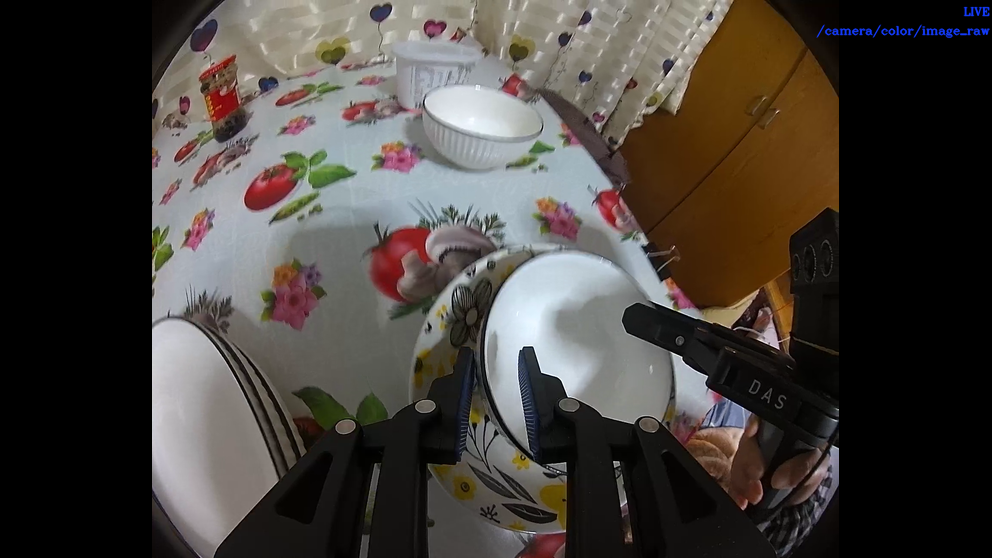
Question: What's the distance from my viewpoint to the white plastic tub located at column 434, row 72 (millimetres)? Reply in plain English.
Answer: I'd estimate 226 mm.

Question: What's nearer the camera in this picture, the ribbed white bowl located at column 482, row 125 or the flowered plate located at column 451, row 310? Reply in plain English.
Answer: Should be the flowered plate.

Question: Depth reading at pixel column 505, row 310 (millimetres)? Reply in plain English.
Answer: 132 mm or so.

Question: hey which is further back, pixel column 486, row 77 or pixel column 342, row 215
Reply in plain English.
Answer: Pixel column 486, row 77, I'd say.

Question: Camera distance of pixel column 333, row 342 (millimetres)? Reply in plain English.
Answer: I'd say 150 mm.

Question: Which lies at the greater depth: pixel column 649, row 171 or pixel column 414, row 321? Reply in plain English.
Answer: Pixel column 649, row 171 is the farther one.

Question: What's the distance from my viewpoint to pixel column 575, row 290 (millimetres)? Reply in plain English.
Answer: 151 mm or so.

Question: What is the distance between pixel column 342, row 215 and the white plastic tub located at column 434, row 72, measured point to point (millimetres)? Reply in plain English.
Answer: Looks like 201 mm.

